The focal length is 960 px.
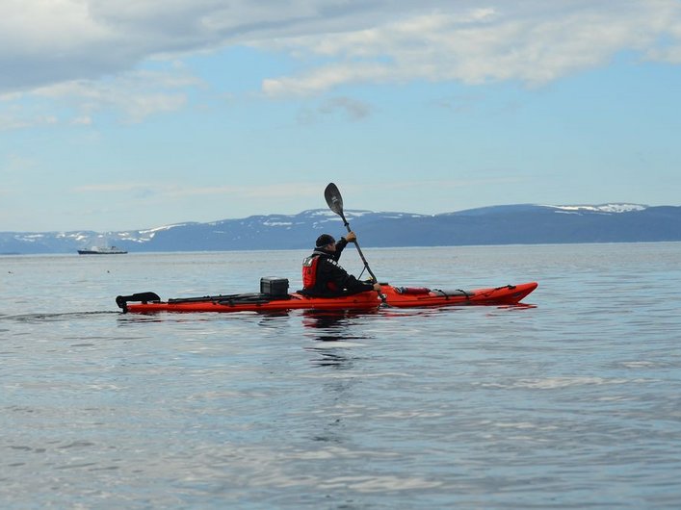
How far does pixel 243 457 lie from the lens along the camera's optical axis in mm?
9139

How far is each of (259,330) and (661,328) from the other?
9.21m

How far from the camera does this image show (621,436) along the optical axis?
380 inches

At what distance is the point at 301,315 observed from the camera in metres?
25.6

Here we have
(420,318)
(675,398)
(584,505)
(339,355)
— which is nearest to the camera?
(584,505)

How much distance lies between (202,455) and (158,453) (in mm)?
476

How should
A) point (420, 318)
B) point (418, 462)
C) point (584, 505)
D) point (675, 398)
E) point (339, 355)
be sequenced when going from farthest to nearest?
point (420, 318), point (339, 355), point (675, 398), point (418, 462), point (584, 505)

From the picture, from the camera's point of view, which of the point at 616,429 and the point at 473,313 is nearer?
the point at 616,429

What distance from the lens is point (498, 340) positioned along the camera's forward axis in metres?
19.6

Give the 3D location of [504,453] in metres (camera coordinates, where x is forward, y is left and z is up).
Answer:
(9.06, -1.55, -1.88)

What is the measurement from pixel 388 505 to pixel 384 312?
19.1 m

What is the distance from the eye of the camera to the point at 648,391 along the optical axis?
40.8 feet

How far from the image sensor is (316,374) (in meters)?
14.8

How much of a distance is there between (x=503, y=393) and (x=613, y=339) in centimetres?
772

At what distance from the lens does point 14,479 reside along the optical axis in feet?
27.9

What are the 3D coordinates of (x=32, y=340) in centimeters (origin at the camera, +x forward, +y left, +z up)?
(2200, 705, -195)

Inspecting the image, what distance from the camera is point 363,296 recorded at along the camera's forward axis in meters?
26.2

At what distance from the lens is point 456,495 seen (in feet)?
25.4

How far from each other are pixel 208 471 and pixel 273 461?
640 mm

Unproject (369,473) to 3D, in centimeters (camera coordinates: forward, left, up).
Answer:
(844, -25, -193)

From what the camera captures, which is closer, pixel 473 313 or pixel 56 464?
pixel 56 464

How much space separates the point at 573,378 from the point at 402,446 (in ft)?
16.7

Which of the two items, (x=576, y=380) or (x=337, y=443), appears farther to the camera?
(x=576, y=380)
